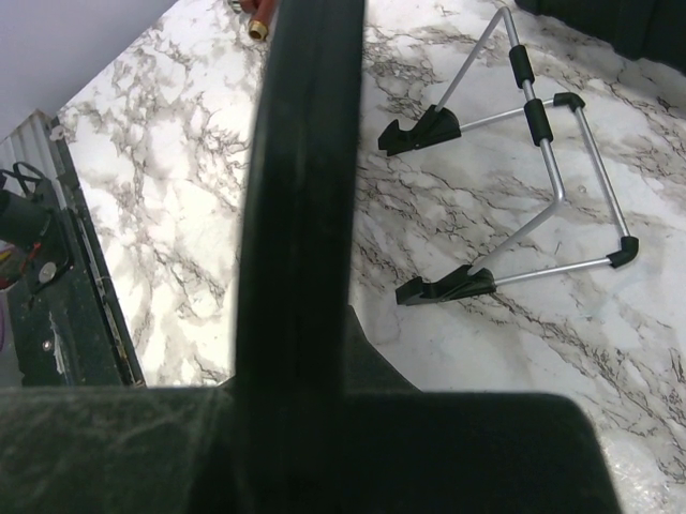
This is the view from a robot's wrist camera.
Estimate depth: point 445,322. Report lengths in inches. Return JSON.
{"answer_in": 13}

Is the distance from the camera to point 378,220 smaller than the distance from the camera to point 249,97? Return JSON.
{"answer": true}

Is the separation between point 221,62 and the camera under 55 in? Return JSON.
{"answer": true}

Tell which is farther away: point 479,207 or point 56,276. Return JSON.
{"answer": "point 56,276"}

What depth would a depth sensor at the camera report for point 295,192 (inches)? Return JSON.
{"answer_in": 2}

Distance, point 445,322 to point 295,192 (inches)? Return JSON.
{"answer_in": 11}

